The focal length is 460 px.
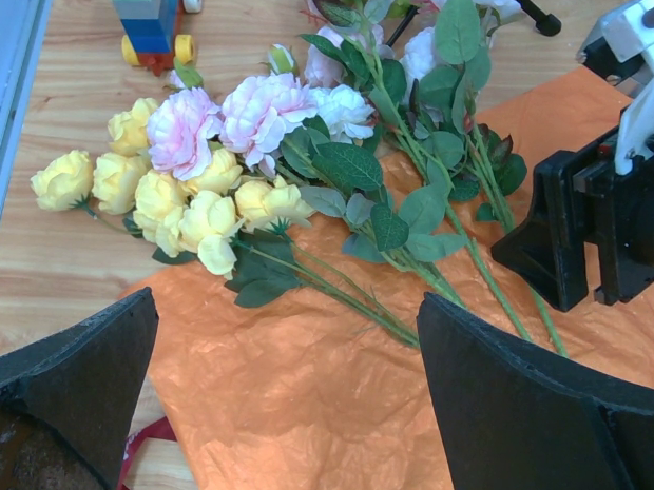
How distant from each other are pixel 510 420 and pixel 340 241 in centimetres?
28.4

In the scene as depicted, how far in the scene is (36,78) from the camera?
0.408 metres

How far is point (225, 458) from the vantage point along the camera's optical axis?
311 mm

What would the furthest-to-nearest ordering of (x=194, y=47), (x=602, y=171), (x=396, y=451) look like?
(x=194, y=47)
(x=396, y=451)
(x=602, y=171)

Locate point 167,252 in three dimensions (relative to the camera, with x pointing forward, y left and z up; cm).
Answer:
(34.2, 12.4, -0.6)

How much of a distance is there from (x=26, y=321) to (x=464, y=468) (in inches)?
13.87

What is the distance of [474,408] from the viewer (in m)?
0.107

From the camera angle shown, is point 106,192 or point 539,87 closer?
point 106,192

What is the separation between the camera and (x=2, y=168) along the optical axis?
1.350 ft

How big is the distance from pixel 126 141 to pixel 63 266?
0.381 ft

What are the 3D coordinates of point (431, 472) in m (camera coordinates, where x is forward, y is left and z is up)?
(0.323, -0.073, -0.160)

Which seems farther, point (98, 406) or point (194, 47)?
point (194, 47)

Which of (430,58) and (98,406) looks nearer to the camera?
(98,406)

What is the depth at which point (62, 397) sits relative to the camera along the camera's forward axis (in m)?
0.083

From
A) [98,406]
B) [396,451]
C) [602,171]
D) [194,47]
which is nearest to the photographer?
[98,406]

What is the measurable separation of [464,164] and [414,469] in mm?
236

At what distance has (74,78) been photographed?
1.347ft

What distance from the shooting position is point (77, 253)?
35.8cm

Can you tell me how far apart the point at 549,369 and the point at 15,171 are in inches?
17.24

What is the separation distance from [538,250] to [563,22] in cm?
28.2

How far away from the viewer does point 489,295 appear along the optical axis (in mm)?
366

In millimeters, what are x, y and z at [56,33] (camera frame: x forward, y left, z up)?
(425, 266, 209)

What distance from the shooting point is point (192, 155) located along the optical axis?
313 mm
